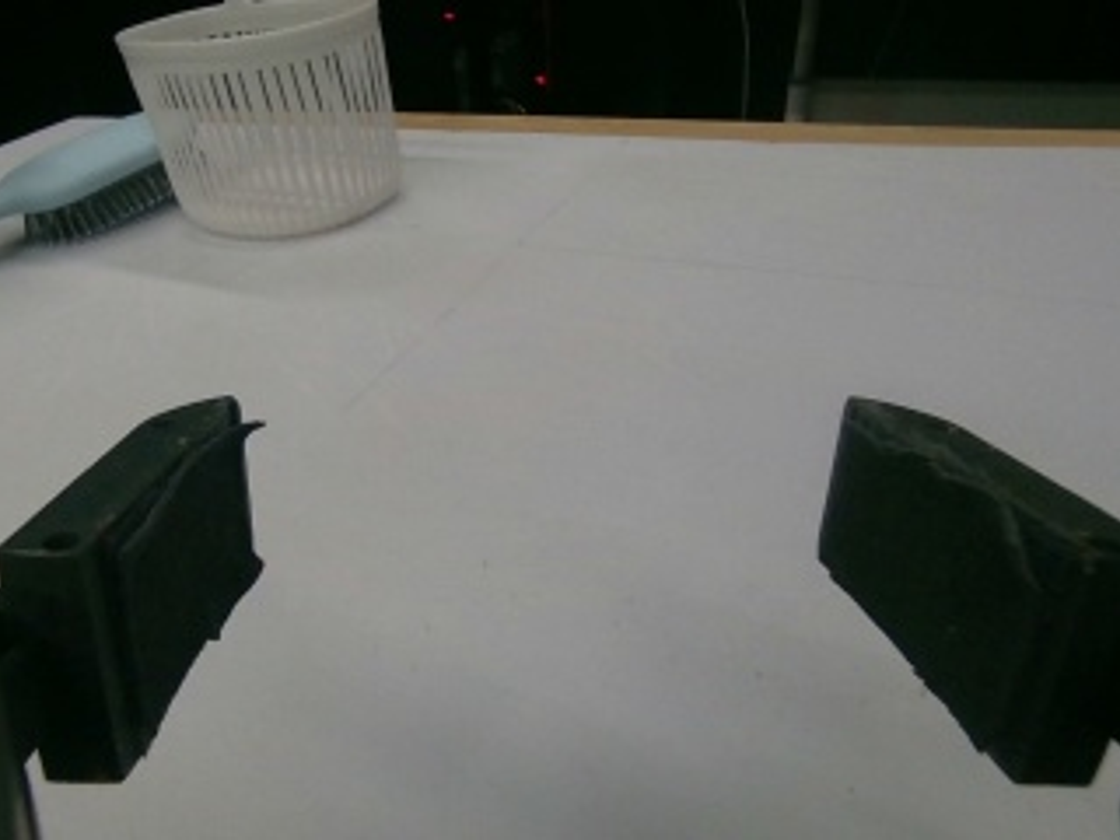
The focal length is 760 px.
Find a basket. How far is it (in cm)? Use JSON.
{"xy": [257, 75], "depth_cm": 32.5}
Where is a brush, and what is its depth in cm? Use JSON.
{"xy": [92, 183], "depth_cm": 40.1}
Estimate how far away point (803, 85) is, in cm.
152.8
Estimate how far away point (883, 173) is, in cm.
35.6
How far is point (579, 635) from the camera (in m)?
0.172
